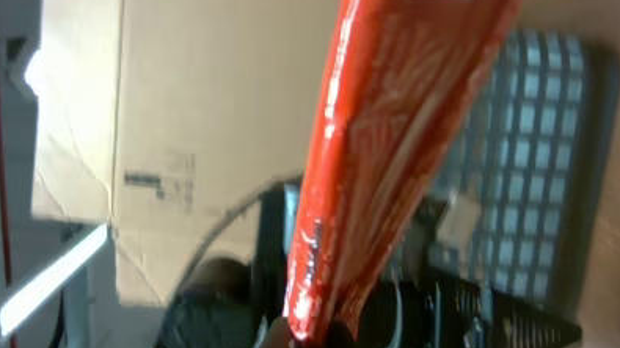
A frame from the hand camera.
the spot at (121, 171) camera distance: 101.6 centimetres
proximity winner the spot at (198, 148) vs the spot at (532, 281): The spot at (532, 281)
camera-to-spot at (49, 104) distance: 100.6 centimetres
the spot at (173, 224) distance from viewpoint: 102.9 centimetres
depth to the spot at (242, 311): 35.8 centimetres
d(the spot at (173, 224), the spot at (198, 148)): 16.8 centimetres
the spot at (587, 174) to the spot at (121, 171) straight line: 82.3 centimetres
